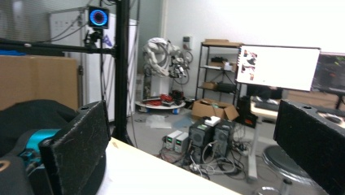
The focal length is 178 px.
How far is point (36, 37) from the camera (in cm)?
220.6
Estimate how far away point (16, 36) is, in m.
2.060
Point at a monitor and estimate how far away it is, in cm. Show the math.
Position in the image: (279, 67)
Endpoints: (275, 86), (279, 46)
Size in pixels = sqrt((279 - 275)^2 + (86 - 46)^2) = 40 px
Real size: about 35.1 cm
Distance = focal length * real size / size in pixels = 178 * 35.1 / 40 = 156.2 cm
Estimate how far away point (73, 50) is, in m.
1.148
